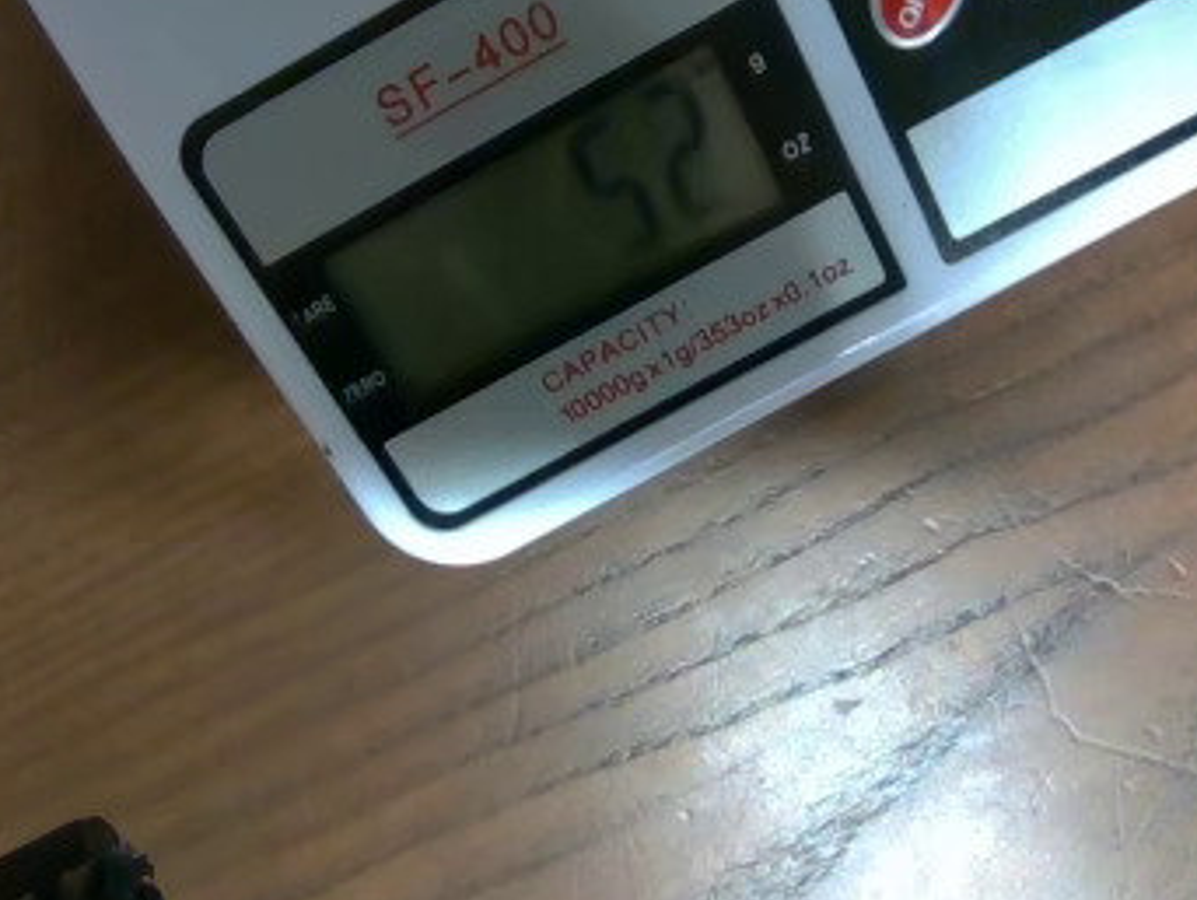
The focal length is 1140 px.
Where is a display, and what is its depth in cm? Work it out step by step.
Pixel: (505, 260)
Endpoints: (368, 338), (750, 126)
Apparent size = √((750 − 368)² + (338 − 126)²) = 437 px
True size ≈ 5.2 cm
Depth = focal length × true size / apparent size = 1140 × 5.2 / 437 = 13.6 cm
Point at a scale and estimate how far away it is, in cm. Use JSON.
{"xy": [600, 138], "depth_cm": 13.2}
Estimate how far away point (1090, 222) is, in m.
0.141
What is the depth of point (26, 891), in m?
0.082
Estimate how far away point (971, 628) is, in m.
0.169
